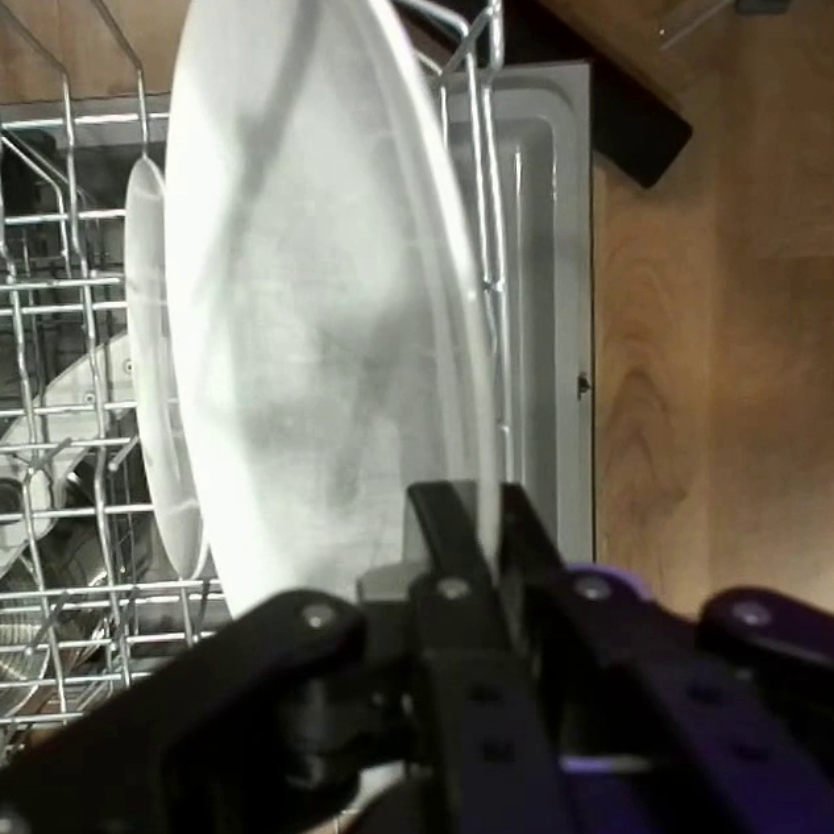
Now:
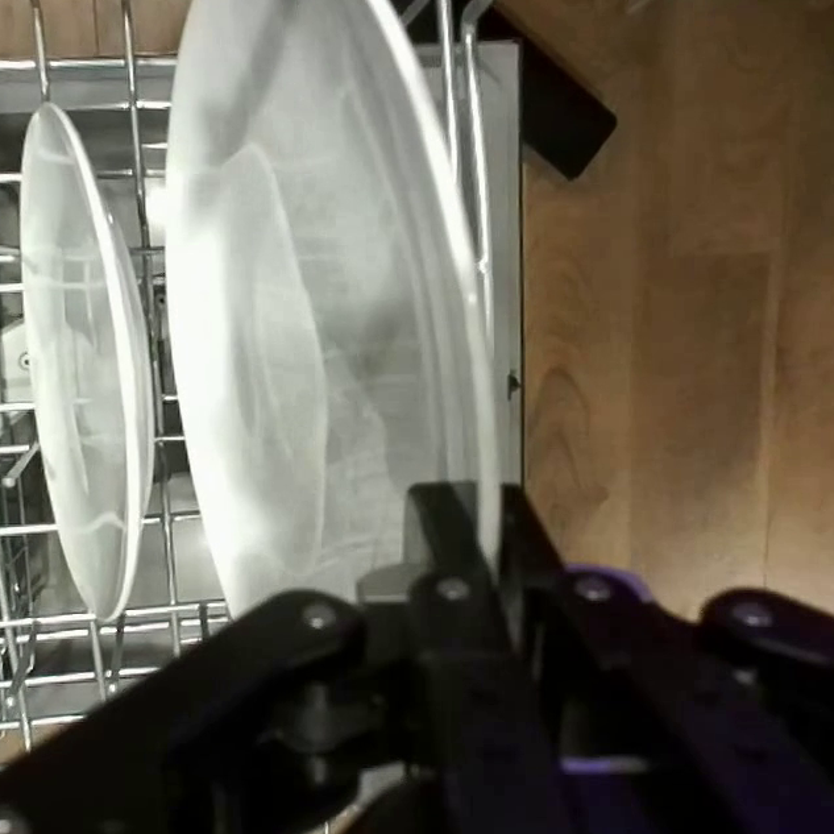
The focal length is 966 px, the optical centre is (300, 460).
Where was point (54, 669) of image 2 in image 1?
[156, 629]
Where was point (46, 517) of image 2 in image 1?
[145, 498]
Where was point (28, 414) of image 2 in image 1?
[130, 411]
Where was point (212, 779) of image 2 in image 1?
on the gripper
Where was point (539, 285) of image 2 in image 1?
[618, 289]
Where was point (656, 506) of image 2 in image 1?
[738, 505]
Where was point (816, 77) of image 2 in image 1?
out of view
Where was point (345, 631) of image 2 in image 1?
on the gripper
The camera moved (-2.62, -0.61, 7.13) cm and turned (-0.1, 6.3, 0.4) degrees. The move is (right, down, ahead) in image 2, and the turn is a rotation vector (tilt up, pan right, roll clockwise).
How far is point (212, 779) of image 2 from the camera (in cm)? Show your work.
In image 1: it moves with the camera, so can't triangulate
Depth by eye ≈ 10.1 cm
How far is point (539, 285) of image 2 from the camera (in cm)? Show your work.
In image 1: (618, 289)
Lens distortion: small
Without the rotation = (618, 289) rotated by (0.1, -6.3, -0.4) degrees = (503, 290)
Parallax in x = 503 - 539 = -36 px
Pixels from centre = 503 - 300 = 203 px
Depth = (focal length · move right - pixels from centre · move ahead) / parallax = (966 · (-2.62) - 203 · 7.13) / (-36) = (-2530.92 - 1447.39) / (-36) = -3978.31 / (-36) = 110.5 cm
